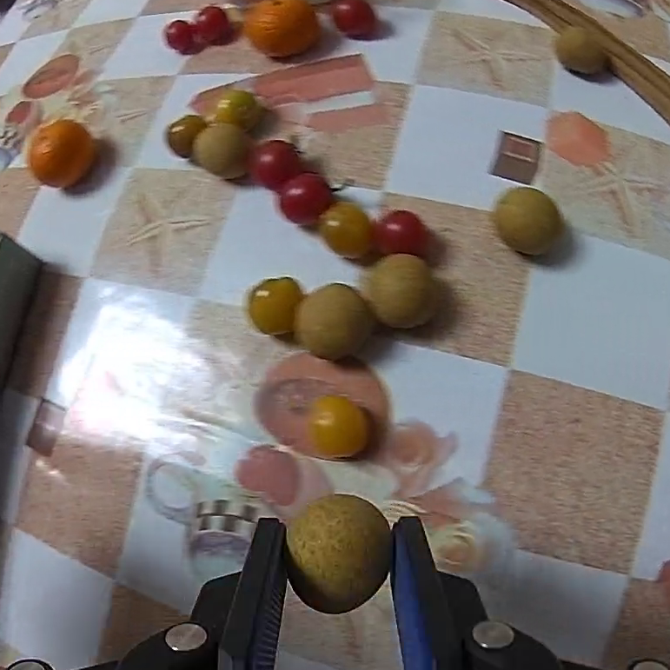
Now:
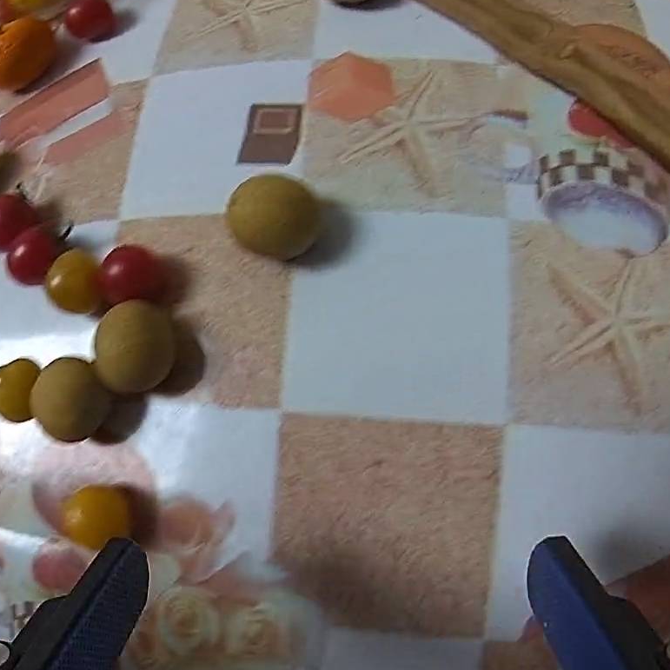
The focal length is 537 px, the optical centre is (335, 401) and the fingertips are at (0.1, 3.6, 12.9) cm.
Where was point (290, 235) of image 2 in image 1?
[542, 238]
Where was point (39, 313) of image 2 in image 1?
[290, 248]
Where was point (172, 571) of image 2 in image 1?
[390, 485]
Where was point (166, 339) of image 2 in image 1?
[433, 292]
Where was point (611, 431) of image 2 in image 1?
out of view
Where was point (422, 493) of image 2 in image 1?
[604, 450]
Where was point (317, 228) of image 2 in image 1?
[556, 238]
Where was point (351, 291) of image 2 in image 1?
[571, 291]
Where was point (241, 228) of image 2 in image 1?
[506, 223]
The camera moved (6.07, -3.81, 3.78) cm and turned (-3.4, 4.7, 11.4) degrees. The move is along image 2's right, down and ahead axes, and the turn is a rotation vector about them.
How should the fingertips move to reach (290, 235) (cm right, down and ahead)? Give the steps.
Match in image 1: (542, 238)
Lens distortion: too large to triangulate
Depth by eye ≈ 14.5 cm
Right of the camera = (x - centre x) × depth / focal length = (290 - 335) × 14.5 / 537 = -1.2 cm
Down from the camera = (y - centre y) × depth / focal length = (235 - 401) × 14.5 / 537 = -4.5 cm
Offset = (right, down, depth) - fingertips = (-1.2, -4.5, 14.5) - (0.1, 3.6, 12.9) = (-1.3, -8.1, 1.6) cm
Would the fingertips close on that exact spot? no
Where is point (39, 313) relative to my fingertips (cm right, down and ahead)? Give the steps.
Match in image 1: (290, 248)
Lens distortion: too large to triangulate
Depth by eye ≈ 17.5 cm
Right of the camera ≈ -11.0 cm
Down from the camera ≈ -3.3 cm
Offset = (right, down, depth) - fingertips = (-11.0, -3.3, 17.5) - (0.1, 3.6, 12.9) = (-11.1, -6.9, 4.6) cm
Would the fingertips close on that exact spot? no
